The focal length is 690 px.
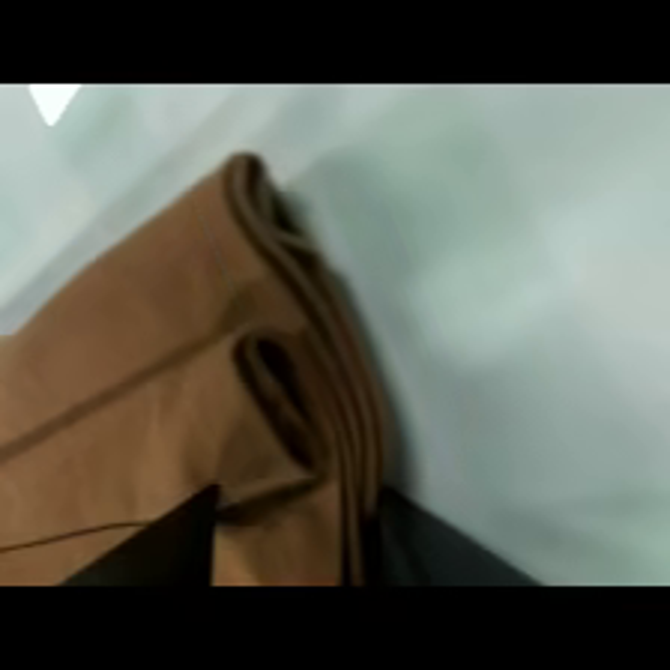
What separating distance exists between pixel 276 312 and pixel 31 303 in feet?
0.452

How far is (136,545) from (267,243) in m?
0.073

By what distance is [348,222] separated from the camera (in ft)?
0.509

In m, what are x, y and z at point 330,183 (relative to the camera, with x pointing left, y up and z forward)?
(-0.009, 0.043, 0.155)

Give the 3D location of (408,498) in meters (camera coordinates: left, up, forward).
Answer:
(-0.030, -0.032, 0.173)

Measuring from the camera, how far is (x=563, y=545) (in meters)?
0.152

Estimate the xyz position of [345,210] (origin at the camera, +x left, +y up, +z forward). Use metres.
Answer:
(-0.012, 0.036, 0.154)

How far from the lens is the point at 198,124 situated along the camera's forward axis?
0.566 ft

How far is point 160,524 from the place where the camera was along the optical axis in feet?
0.531

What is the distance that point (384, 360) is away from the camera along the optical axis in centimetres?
16.0

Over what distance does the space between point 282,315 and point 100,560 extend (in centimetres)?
6.6

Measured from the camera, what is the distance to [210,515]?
0.176m

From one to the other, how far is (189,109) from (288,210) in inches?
1.53

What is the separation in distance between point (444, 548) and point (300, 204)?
0.276ft

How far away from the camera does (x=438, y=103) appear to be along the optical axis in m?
0.134

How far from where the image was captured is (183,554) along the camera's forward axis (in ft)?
0.501

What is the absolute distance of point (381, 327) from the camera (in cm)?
15.8
